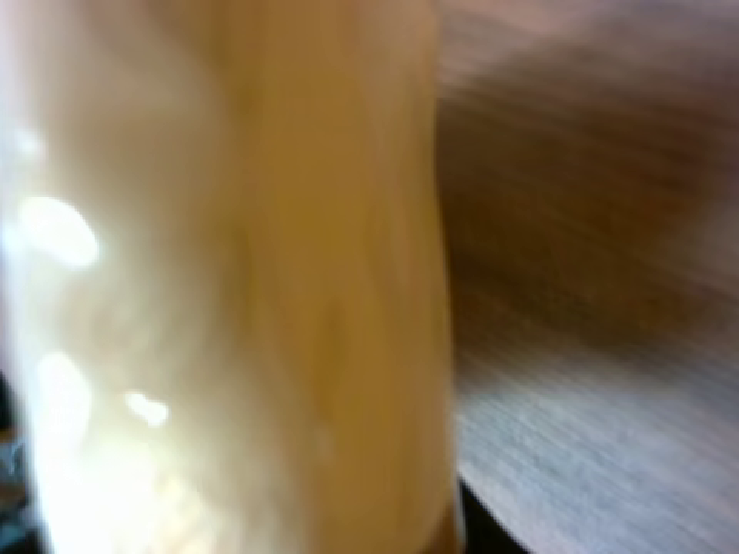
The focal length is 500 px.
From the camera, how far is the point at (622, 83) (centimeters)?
11.0 centimeters
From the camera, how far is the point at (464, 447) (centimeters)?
16.0 centimeters
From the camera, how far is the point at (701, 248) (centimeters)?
11.0 centimeters
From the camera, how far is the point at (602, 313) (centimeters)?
12.5 centimeters
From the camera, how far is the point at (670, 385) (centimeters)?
12.0 centimeters
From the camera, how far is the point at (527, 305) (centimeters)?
13.6 centimeters
